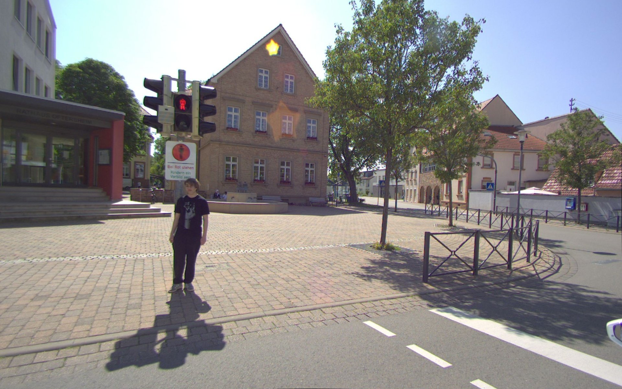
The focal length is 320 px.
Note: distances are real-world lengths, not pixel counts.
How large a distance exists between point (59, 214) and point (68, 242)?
445 centimetres

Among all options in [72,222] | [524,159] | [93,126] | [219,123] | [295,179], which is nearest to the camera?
[72,222]

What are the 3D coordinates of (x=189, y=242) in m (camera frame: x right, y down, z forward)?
(-1.87, 0.67, 4.82)

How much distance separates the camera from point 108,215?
1214 cm

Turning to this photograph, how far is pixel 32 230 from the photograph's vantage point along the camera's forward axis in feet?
29.0

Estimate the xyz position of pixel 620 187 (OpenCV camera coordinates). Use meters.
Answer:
(24.10, -0.68, 25.03)

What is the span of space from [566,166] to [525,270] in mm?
22153

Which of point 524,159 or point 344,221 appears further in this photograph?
point 524,159

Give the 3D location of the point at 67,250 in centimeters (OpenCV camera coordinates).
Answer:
(-532, 111, 691)

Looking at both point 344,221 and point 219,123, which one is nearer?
point 344,221

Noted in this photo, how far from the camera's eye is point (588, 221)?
22586 millimetres

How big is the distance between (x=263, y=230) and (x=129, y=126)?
30609 millimetres

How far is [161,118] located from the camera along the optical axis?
4.50m

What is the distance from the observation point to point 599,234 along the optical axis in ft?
50.6

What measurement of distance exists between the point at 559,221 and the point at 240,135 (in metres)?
24.9

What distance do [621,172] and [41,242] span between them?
36033mm

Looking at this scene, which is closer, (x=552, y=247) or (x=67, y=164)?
(x=552, y=247)

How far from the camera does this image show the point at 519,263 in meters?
8.14

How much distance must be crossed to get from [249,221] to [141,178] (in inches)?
2134

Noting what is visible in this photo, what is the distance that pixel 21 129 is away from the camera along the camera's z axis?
1399cm

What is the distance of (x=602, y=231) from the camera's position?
17.4m

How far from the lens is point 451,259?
8.05 m

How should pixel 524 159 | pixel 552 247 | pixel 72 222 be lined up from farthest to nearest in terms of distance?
pixel 524 159
pixel 552 247
pixel 72 222
